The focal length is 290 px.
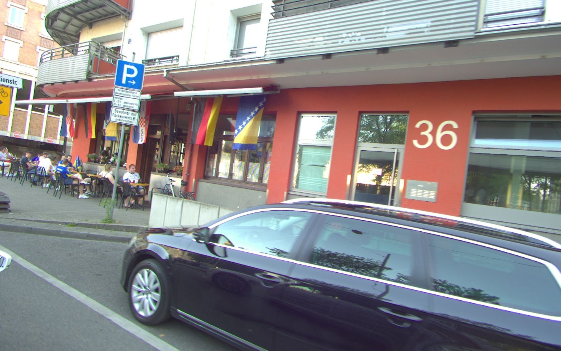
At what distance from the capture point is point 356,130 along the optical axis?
6.76 m

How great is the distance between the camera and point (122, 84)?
21.4 feet

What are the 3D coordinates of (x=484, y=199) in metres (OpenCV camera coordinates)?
(3.95, 0.30, 5.62)

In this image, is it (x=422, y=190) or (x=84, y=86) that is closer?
(x=422, y=190)

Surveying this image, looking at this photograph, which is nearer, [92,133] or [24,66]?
[92,133]

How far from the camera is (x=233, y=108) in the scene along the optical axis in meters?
8.57

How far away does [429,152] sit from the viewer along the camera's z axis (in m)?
5.95

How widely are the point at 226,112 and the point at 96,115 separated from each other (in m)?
7.35

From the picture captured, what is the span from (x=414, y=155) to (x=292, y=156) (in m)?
2.92

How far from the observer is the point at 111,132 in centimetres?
1117

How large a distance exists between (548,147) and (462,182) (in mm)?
1481

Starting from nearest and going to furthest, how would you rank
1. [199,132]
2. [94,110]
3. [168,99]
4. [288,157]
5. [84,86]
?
[288,157], [199,132], [168,99], [84,86], [94,110]

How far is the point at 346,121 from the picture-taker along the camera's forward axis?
6883 mm

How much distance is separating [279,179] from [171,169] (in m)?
4.70

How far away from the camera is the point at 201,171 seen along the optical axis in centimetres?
932

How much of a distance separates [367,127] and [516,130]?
134 inches

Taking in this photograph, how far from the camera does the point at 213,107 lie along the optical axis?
28.1 ft

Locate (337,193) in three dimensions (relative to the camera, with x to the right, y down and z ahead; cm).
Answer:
(134, 24, 686)

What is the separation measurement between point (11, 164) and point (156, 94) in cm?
910

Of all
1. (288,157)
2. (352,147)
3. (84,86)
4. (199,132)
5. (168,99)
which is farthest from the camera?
(84,86)

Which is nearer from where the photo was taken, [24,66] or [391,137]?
[391,137]

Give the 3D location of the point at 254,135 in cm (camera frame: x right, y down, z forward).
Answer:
(-75, -128, 807)

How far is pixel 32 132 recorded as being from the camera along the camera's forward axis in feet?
99.1
